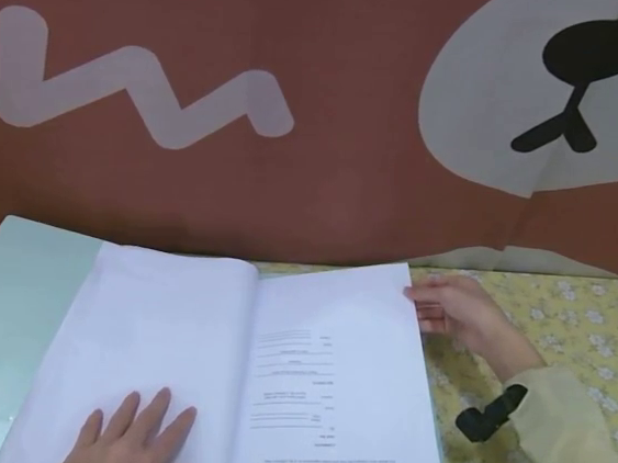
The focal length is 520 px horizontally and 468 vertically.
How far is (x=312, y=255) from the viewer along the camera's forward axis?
687 millimetres

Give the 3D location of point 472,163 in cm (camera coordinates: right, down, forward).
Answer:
(18.4, -8.5, 58.1)

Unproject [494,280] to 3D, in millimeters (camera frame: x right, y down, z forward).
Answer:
(253, 75, 708)

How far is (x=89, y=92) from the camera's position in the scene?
19.87 inches

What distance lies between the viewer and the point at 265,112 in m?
0.52

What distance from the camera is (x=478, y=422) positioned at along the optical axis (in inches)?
18.49

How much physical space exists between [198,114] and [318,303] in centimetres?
26.6

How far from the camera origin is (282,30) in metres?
0.47

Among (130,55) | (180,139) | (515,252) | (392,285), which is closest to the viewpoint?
(130,55)

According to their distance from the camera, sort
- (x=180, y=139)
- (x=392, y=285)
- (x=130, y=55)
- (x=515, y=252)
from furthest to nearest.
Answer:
(x=515, y=252) > (x=392, y=285) > (x=180, y=139) > (x=130, y=55)

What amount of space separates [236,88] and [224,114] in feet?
0.10

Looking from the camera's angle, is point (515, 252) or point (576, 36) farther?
point (515, 252)

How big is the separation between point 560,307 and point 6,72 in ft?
2.30

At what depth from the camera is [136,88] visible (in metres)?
0.50

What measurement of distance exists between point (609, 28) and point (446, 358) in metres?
0.42

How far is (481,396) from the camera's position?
568mm

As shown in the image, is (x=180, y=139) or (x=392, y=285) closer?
(x=180, y=139)

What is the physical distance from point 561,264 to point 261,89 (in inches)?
19.41

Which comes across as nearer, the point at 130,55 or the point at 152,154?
the point at 130,55

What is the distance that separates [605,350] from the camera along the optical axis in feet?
2.07

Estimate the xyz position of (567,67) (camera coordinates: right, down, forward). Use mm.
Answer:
(257, -181, 511)

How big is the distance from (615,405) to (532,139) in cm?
33.9

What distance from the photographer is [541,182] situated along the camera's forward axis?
1.998ft
